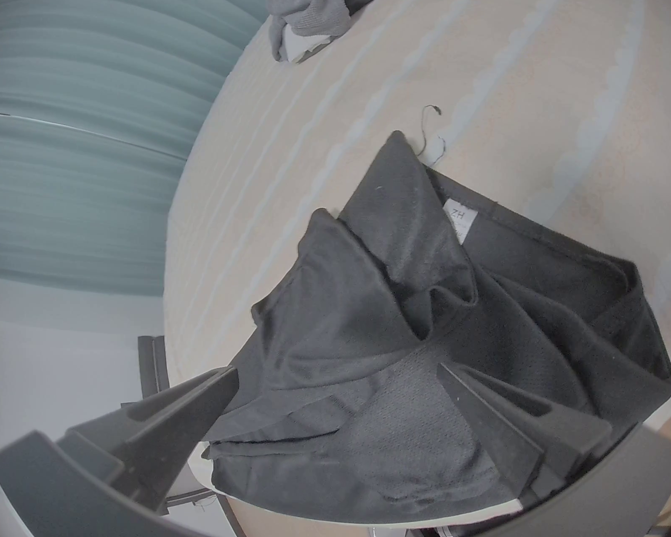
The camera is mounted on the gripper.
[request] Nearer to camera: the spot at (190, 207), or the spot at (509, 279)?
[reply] spot at (509, 279)
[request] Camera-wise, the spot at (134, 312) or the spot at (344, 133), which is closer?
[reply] spot at (344, 133)
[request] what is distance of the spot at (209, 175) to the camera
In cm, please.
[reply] 50.6
